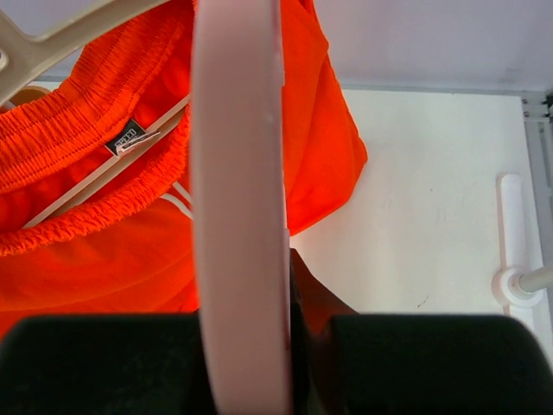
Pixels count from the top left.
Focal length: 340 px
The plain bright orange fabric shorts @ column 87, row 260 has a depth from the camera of 30.5 centimeters.
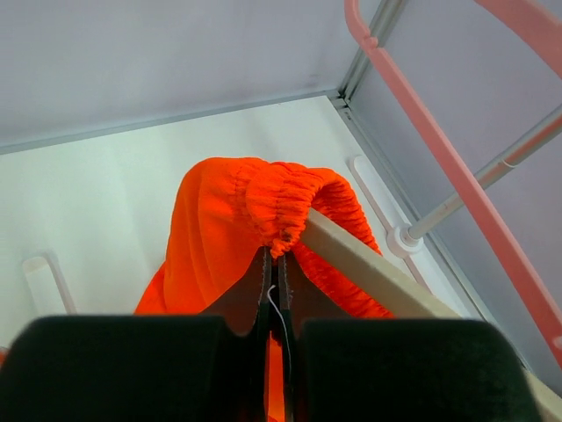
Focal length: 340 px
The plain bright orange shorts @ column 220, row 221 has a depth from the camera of 16.3 centimeters.
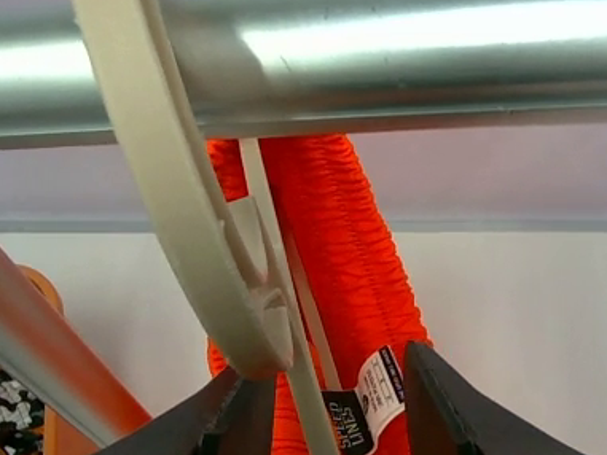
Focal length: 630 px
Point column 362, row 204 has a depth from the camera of 21.3 centimeters.
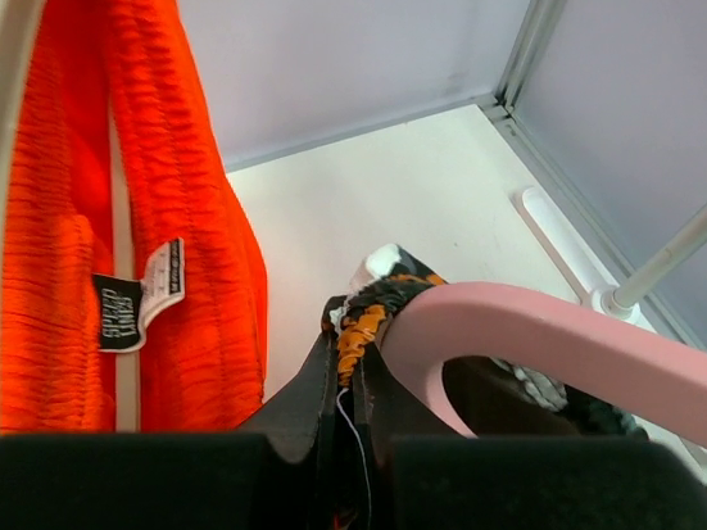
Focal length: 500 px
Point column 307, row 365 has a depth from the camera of 11.6 centimeters.
